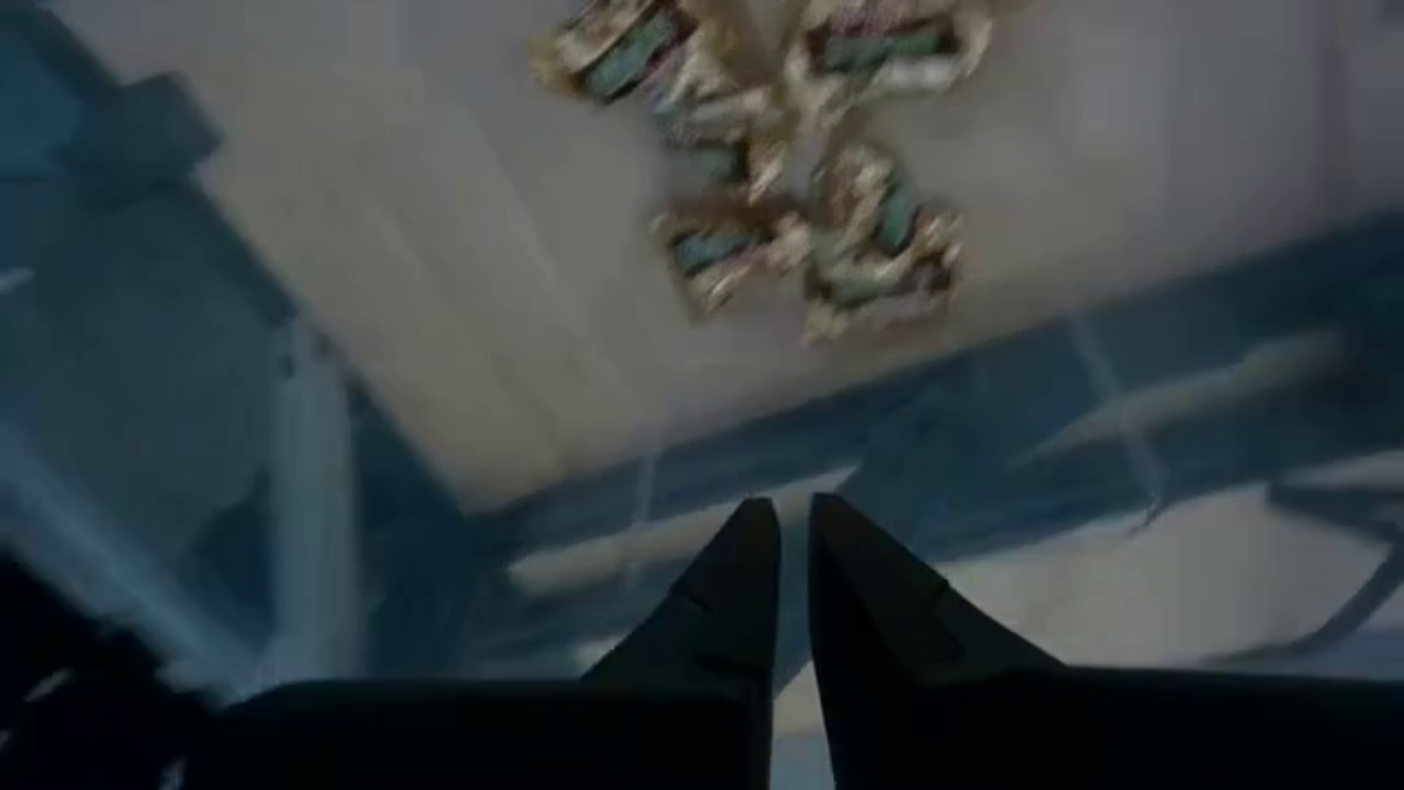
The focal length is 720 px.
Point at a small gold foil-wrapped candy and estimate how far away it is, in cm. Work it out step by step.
Position in the image: (729, 242)
Edge pixels: (674, 270), (792, 211)
Apparent size = sqrt((792 - 674)^2 + (270 - 211)^2) = 132 px
True size: about 4.2 cm
Distance from the camera = focal length * true size / apparent size = 720 * 4.2 / 132 = 22.9 cm
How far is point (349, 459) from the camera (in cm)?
27.7
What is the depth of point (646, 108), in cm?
21.3
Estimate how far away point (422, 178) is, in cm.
23.4
